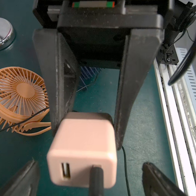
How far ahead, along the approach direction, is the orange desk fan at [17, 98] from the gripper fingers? Around 16.2 cm forward.
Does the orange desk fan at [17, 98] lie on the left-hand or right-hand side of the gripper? Left.
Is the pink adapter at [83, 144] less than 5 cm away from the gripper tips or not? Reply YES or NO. YES
